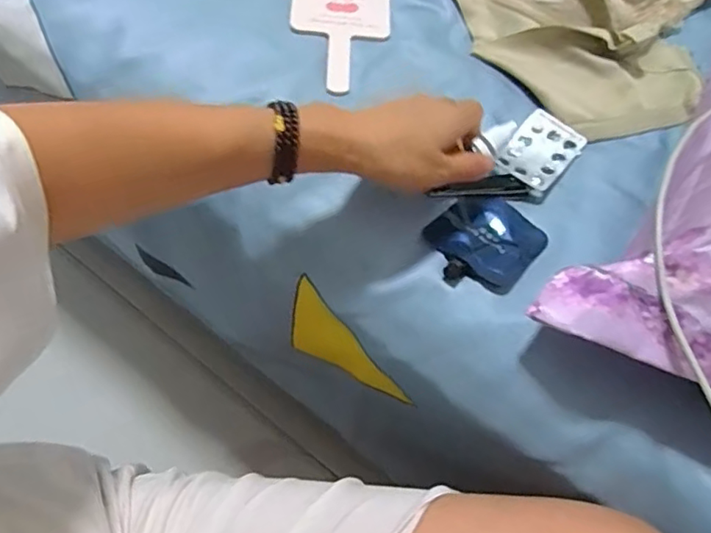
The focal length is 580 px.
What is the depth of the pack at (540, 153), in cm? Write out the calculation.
Endpoints: (577, 132), (530, 193)
Physical size ≈ 6.2 cm
Size in pixels = √((577 - 530)² + (193 - 132)²) = 77 px
Depth = focal length × physical size / size in pixels = 580 × 6.2 / 77 = 46.7 cm
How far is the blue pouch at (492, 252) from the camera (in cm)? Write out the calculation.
Endpoints: (436, 216), (517, 283)
Physical size ≈ 7.6 cm
Size in pixels = √((517 - 436)² + (283 - 216)²) = 105 px
Depth = focal length × physical size / size in pixels = 580 × 7.6 / 105 = 42.0 cm
